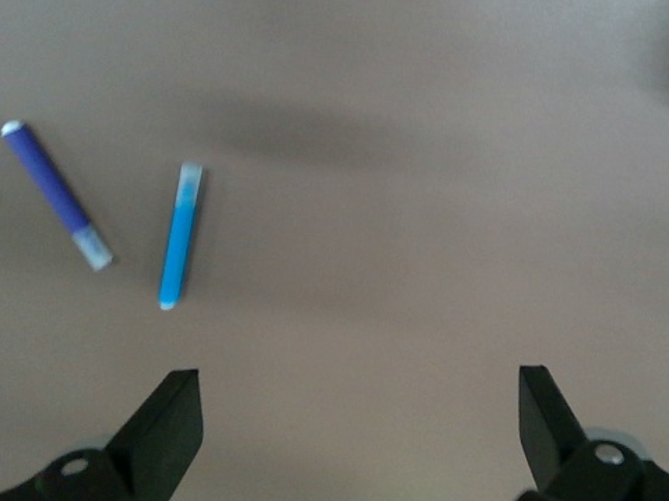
### vertical gripper-frame offset to the blue marker at [189, 180]?
Up 1.1 inches.

